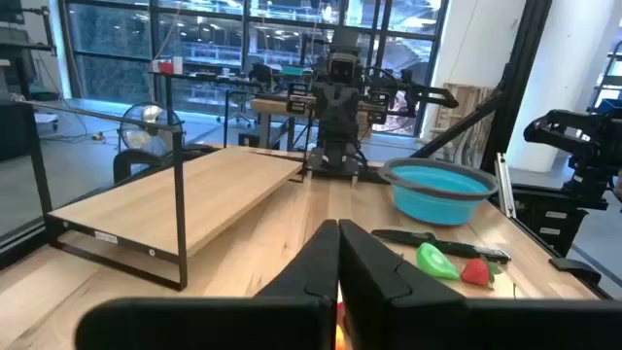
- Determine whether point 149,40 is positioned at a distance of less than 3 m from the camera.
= nope
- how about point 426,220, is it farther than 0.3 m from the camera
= yep
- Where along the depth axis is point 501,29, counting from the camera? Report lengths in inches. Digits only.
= 133.4
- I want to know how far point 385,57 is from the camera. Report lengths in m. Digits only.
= 3.781
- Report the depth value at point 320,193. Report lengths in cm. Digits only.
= 66.4
